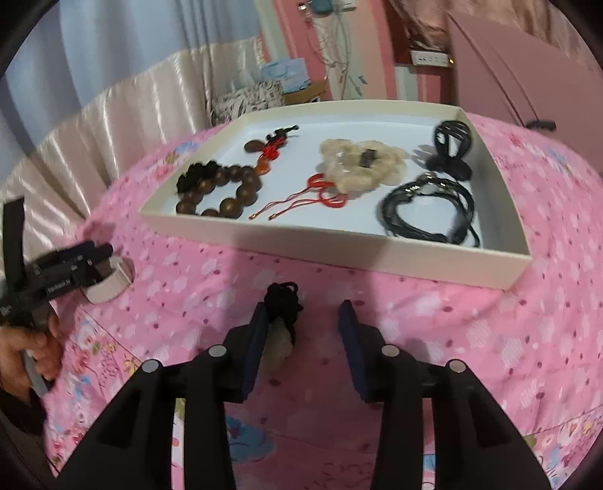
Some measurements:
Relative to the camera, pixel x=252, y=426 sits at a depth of 89mm.
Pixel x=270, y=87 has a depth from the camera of 583mm.
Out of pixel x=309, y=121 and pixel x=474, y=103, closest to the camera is pixel x=309, y=121.
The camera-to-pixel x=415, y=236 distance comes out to 135mm.
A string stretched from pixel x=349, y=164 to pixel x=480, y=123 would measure 240mm.
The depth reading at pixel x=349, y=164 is 174mm.
